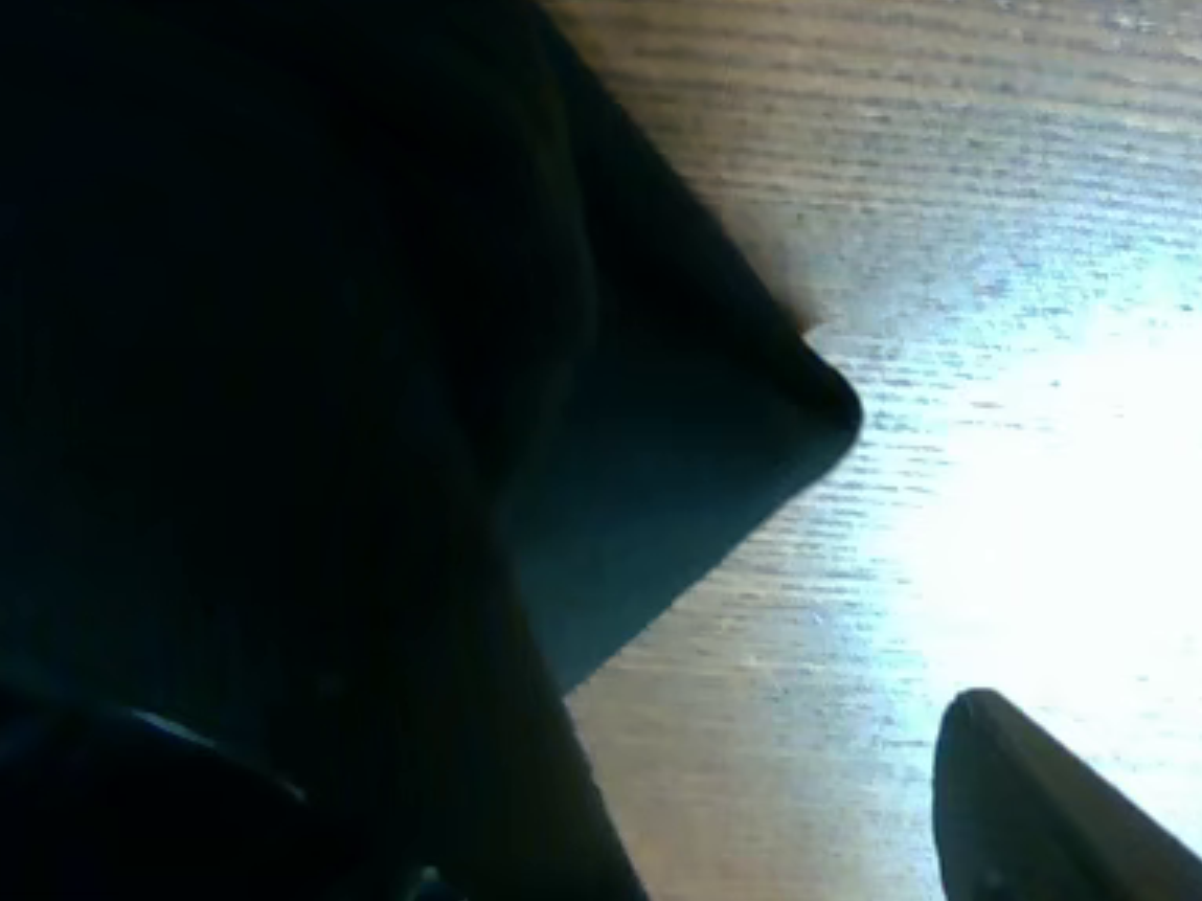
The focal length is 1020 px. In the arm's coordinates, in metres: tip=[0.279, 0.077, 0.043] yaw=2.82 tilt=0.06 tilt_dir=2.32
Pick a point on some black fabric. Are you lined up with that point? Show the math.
Black fabric: pixel (252, 324)
Going straight down, the gripper lands at: (696, 466)
Offset right in the image ≈ -0.052 m
Offset up in the image ≈ 0.025 m
Image right, in the arm's axes = (cos(yaw), sin(yaw)) = (cos(2.82), sin(2.82)) = (-0.949, 0.316)
Image up, in the arm's axes = (-sin(yaw), cos(yaw)) = (-0.316, -0.949)
Move = offset right * image right + offset up * image up = -0.052 * (-0.949, 0.316) + 0.025 * (-0.316, -0.949) = (0.041, -0.040) m
New position = tip + move = (0.279, 0.077) + (0.041, -0.040) = (0.320, 0.037) m
Length of the move = sqrt(0.041^2 + (-0.040)^2) = 0.057 m
Lined up (within 0.02 m)? 0.057 >= 0.02, so no
